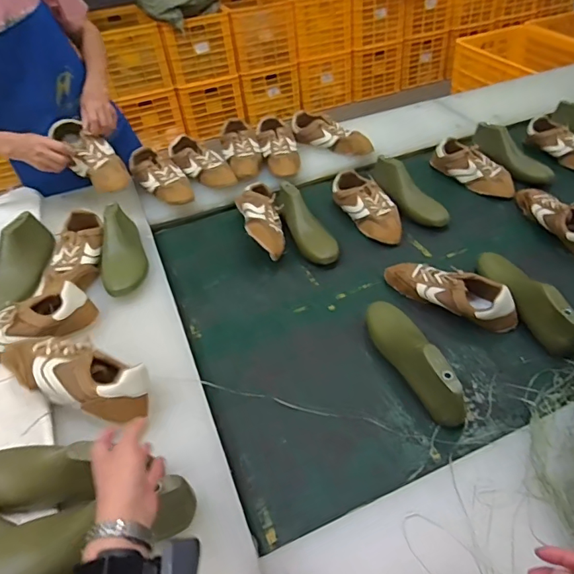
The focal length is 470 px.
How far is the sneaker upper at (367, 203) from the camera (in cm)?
114.5
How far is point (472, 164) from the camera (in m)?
1.232
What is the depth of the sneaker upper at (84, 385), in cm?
73.1
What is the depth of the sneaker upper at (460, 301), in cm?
91.7
